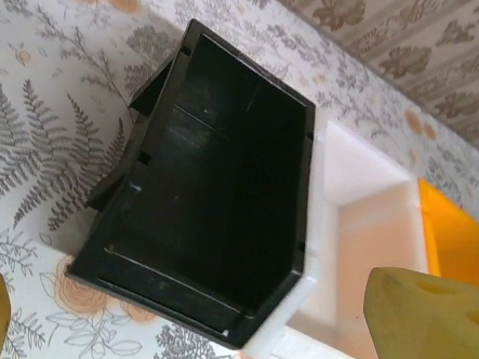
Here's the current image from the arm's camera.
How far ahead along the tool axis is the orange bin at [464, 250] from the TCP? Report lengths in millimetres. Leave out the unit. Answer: 226
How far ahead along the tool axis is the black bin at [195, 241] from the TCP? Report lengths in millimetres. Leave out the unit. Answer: 176
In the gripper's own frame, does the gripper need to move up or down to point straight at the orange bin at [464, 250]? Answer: down
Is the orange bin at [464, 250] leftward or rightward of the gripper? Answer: right
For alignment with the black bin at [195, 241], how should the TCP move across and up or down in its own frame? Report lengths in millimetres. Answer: right 10, then down 135
